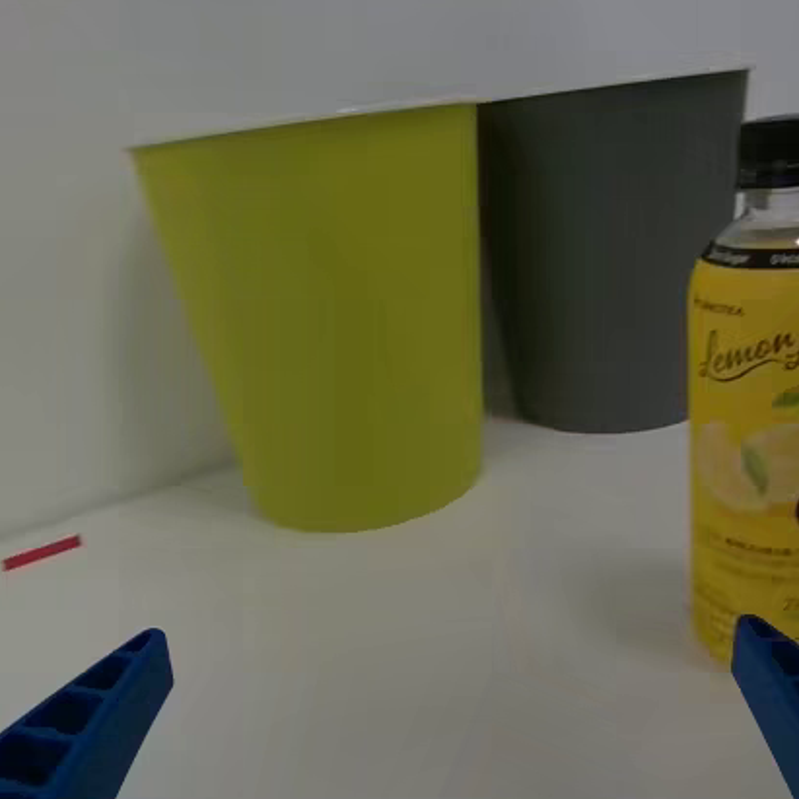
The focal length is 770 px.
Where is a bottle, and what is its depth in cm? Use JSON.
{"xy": [782, 424], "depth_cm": 25.4}
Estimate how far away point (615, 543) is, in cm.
40.4
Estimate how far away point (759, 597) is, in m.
0.282
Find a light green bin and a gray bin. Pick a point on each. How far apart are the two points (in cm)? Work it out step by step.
Light green bin: at (339, 317), depth ≈ 39.6 cm
Gray bin: at (613, 257), depth ≈ 48.4 cm
Offset across the image ≈ 16.8 cm
Depth offset = 48.4 - 39.6 = 8.8 cm
Total distance = sqrt(offset across the image^2 + depth offset^2) = sqrt(16.8^2 + 8.8^2) = 19.0 cm
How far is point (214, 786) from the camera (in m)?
0.275
